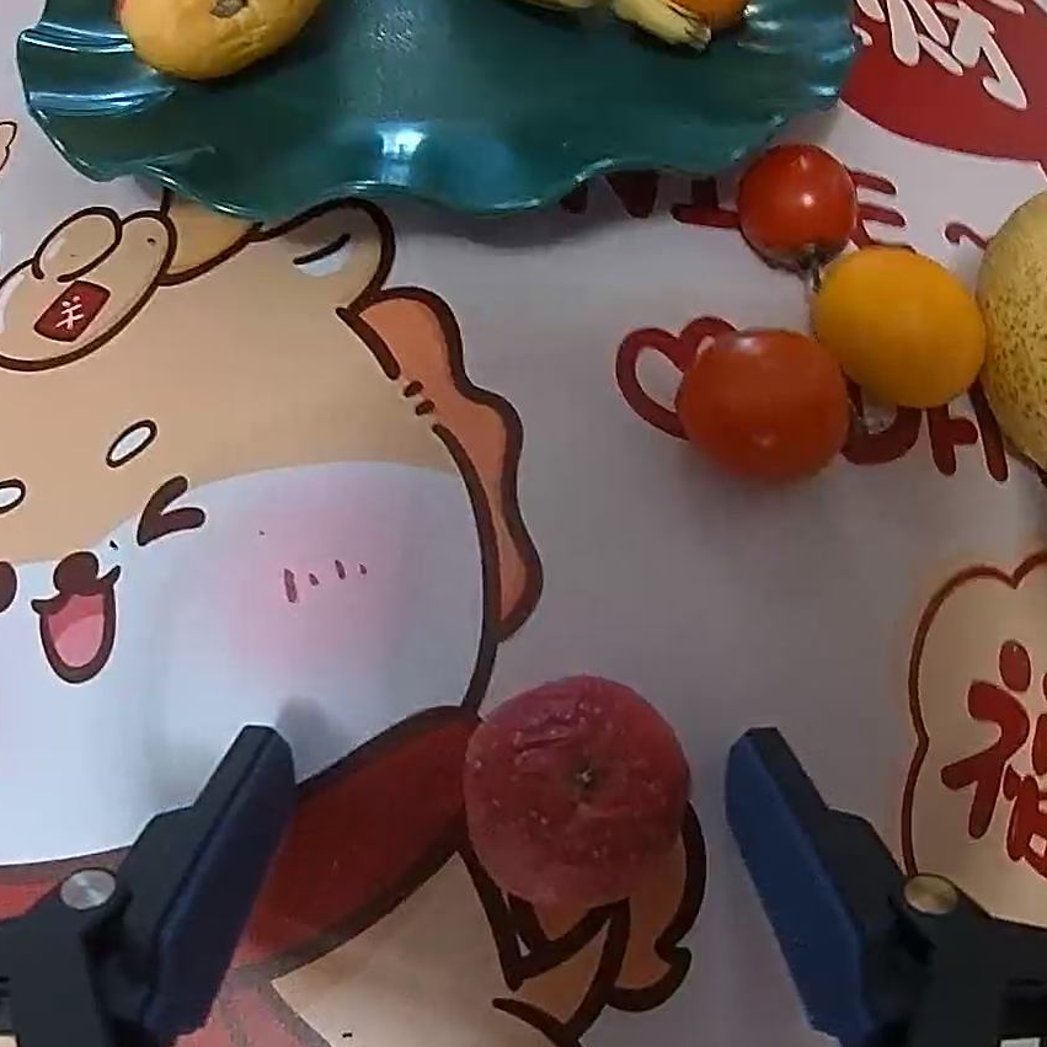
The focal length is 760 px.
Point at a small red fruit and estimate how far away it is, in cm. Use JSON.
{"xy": [576, 788], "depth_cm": 9.6}
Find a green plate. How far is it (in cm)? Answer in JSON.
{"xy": [457, 119], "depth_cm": 15.8}
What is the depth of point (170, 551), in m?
0.132
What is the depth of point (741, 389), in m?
0.122
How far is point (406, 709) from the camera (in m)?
0.126
